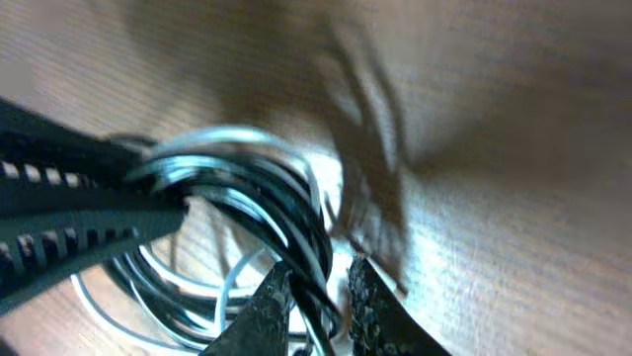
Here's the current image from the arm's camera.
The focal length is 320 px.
nearest to cam (pixel (582, 221)|pixel (348, 293)): pixel (582, 221)
farthest of pixel (184, 195) and pixel (320, 55): pixel (320, 55)
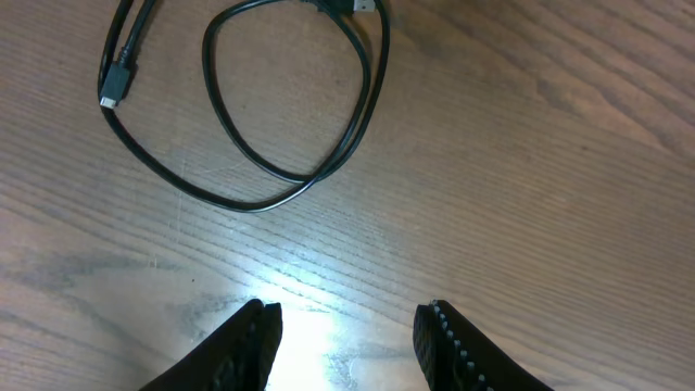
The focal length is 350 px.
nearest to cam (pixel (117, 168)|pixel (647, 276)): pixel (117, 168)
farthest of pixel (201, 79) and pixel (585, 288): pixel (585, 288)
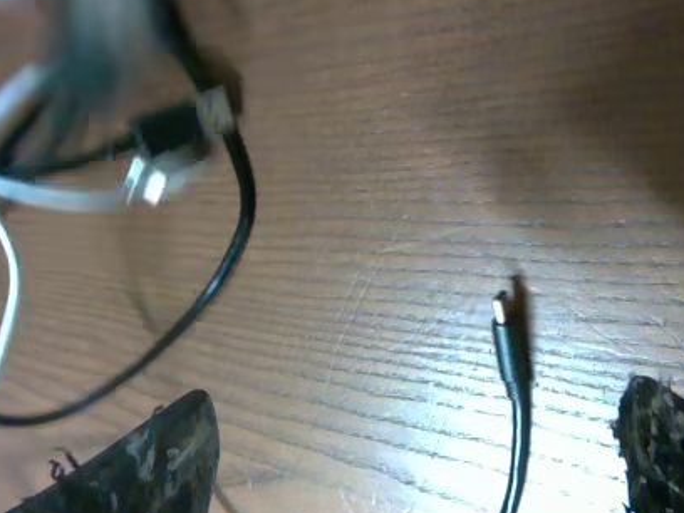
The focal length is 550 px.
nearest to cam (pixel (378, 300)|pixel (525, 344)): pixel (525, 344)
farthest of pixel (304, 109) and pixel (627, 71): pixel (304, 109)
